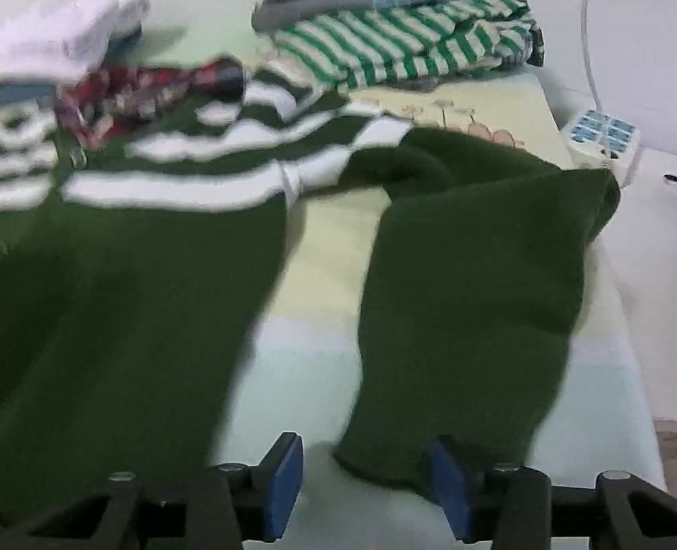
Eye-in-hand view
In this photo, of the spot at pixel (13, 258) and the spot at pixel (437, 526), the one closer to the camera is the spot at pixel (437, 526).
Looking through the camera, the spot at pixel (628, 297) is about 401 mm away.
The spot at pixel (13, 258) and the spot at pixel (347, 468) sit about 227 mm from each other.
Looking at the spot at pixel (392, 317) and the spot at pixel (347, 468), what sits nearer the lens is the spot at pixel (347, 468).
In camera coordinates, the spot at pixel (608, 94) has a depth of 615 mm.
